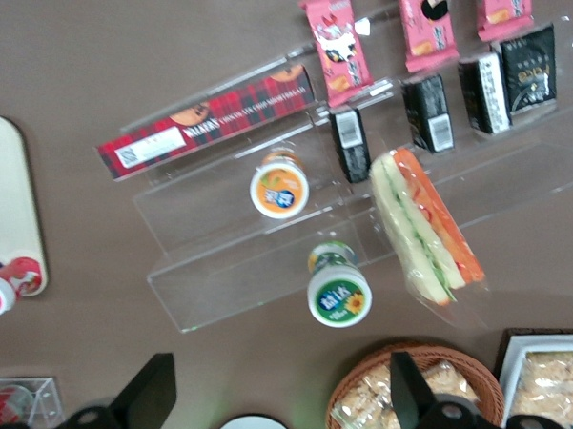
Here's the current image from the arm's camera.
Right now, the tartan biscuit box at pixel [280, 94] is 291 mm from the gripper tips.
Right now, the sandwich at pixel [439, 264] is 191 mm from the gripper tips.
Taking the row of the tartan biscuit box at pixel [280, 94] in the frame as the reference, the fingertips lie below it.
